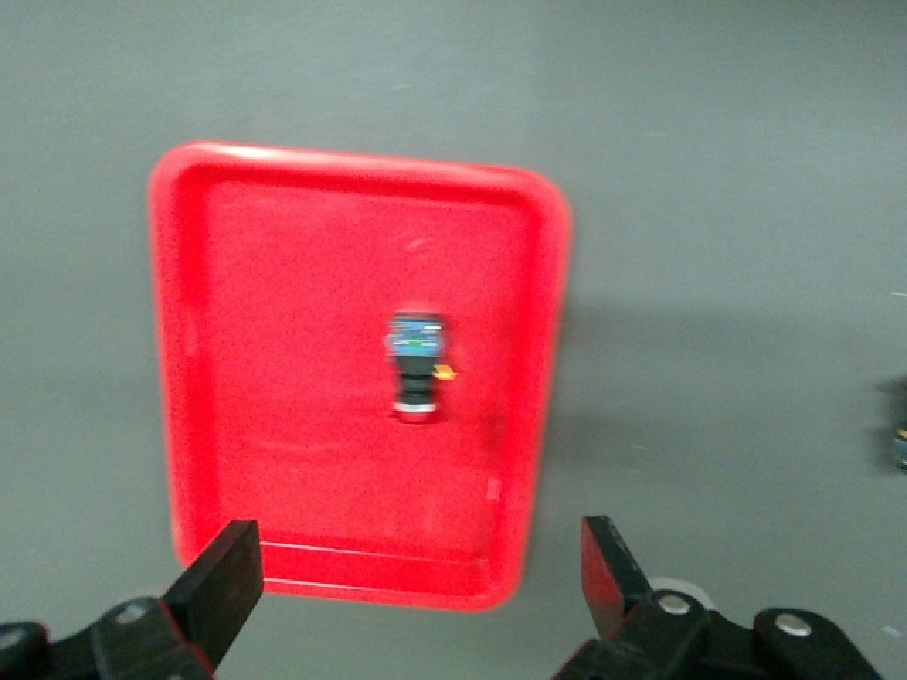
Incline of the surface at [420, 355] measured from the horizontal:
6 degrees
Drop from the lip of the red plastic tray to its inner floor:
2 cm
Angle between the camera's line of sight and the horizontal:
74 degrees
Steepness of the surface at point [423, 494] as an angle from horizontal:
1 degree
